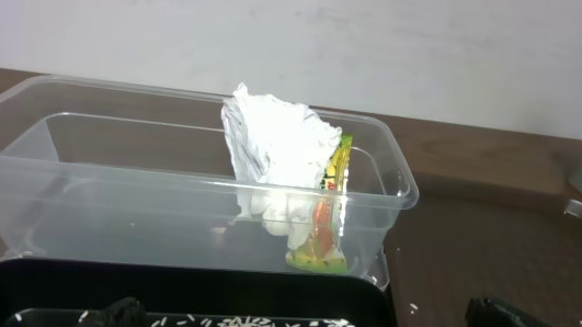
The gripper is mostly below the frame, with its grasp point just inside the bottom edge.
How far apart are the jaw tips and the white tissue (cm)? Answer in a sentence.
Distance from the claw tips to the white tissue is estimated at 23.2 cm.
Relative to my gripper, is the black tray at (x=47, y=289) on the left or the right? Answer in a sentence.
Horizontally, the black tray is offset from the gripper to the left.
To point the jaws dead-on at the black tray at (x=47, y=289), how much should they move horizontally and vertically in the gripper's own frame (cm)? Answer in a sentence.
To line the gripper up with the black tray at (x=47, y=289) in its own frame, it should move 17.5 cm to the left and 9.5 cm down.
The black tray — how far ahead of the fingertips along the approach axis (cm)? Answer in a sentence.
The fingertips would draw even with the black tray after a forward move of 11.5 cm.
